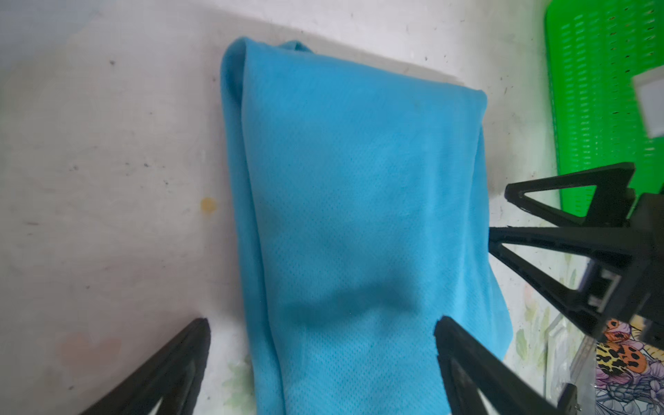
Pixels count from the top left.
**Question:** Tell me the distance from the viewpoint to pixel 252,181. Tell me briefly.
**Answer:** Seen from the camera, pixel 252,181 lies at a depth of 8.8 centimetres.

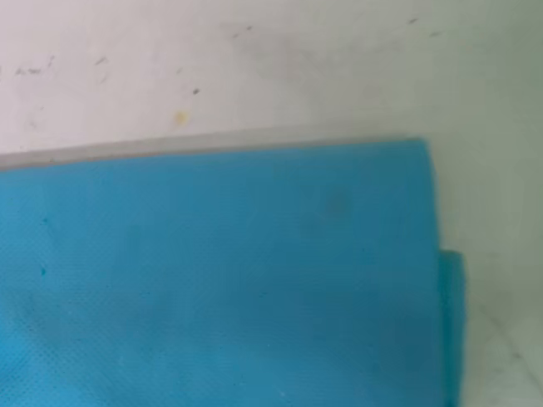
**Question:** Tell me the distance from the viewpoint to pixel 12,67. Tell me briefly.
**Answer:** Seen from the camera, pixel 12,67 lies at a depth of 20.3 centimetres.

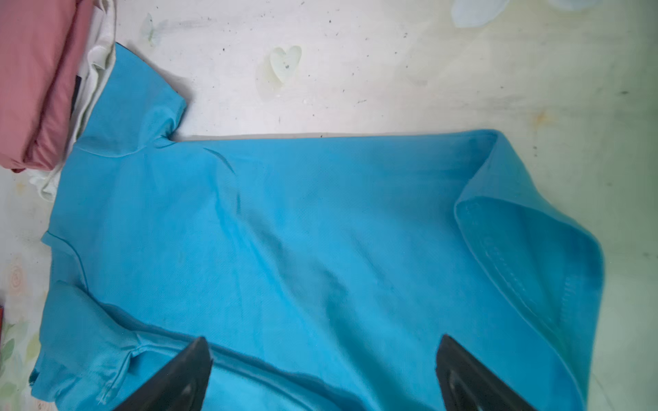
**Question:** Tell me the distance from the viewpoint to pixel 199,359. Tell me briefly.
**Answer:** Seen from the camera, pixel 199,359 lies at a depth of 8.5 centimetres.

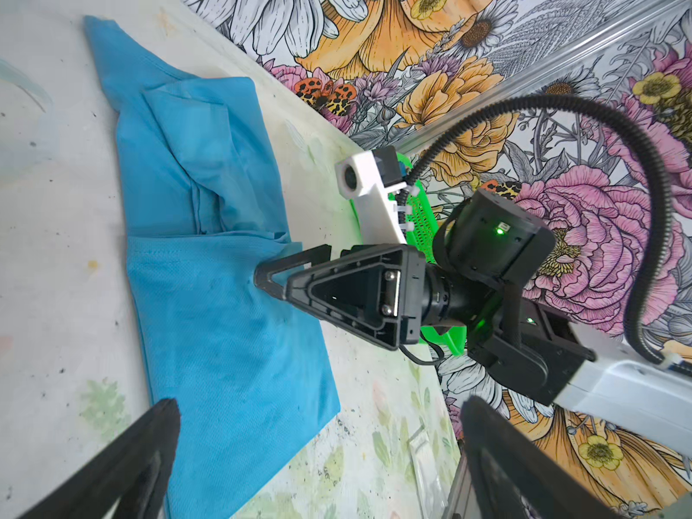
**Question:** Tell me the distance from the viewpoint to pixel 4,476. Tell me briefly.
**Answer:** Seen from the camera, pixel 4,476 lies at a depth of 12.4 centimetres.

